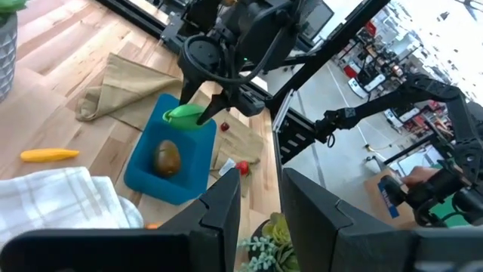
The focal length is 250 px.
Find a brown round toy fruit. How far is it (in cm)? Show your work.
Location: (167, 153)
Opposite edges: (155, 158), (179, 158)
Size in pixels = 179 - 155 = 24 px
Real size ≈ 4.0 cm
Depth = focal length * real size / size in pixels = 250 * 4.0 / 24 = 41.7 cm
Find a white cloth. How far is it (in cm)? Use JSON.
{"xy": [59, 199], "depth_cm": 29.8}
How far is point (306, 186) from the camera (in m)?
0.086
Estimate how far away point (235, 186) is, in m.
0.085
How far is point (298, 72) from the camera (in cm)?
78.4
